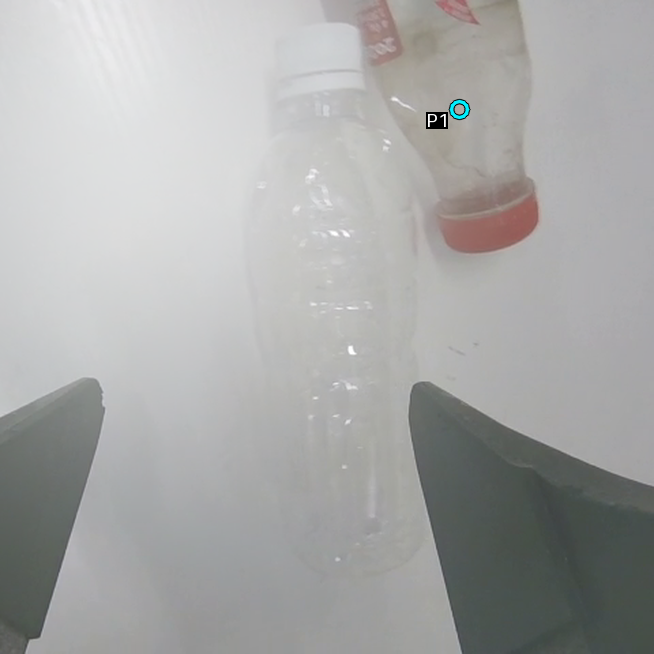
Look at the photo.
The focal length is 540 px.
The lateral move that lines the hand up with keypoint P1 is 74 mm to the right.
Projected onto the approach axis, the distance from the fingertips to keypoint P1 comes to 106 mm.
